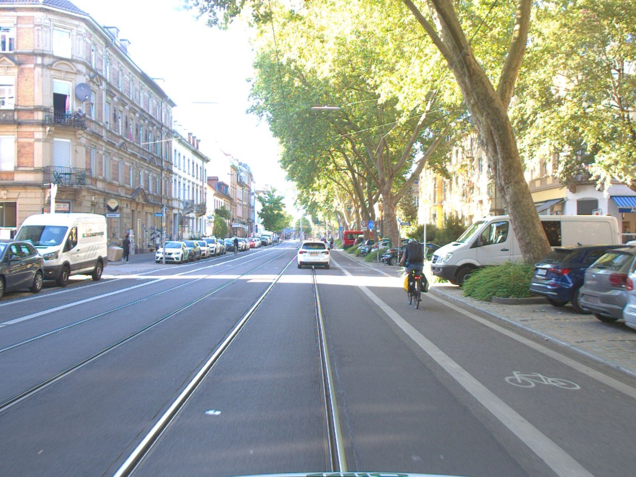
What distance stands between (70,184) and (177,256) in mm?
8140

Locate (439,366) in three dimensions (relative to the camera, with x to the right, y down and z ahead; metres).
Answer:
(1.56, 1.55, 8.19)

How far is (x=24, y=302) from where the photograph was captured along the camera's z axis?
17.1 m

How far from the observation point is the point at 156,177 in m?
62.8

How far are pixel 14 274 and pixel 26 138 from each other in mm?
24929

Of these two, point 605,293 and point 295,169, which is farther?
point 295,169

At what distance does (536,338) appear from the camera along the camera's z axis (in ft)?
36.7

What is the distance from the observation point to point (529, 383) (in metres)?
7.36

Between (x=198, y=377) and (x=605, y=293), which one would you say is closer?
(x=198, y=377)

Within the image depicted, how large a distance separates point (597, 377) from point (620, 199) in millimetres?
36412

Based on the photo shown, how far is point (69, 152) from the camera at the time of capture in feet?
136

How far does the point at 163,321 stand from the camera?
12.1 metres

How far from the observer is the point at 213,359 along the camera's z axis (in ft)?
28.3

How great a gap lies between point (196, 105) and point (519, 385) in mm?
29807

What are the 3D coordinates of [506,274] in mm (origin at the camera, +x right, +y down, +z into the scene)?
(4956, 898, 16836)

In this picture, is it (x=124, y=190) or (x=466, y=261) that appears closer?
(x=466, y=261)

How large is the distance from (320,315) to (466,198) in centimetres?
5859

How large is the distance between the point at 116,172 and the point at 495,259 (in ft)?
120

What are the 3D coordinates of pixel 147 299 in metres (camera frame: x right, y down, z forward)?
(-4.45, 1.51, 16.79)

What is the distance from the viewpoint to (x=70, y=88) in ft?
136

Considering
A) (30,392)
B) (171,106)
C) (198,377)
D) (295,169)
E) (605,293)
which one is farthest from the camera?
(171,106)

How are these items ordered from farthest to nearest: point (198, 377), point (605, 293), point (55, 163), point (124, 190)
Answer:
point (124, 190) → point (55, 163) → point (605, 293) → point (198, 377)

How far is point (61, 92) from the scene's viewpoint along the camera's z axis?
135ft
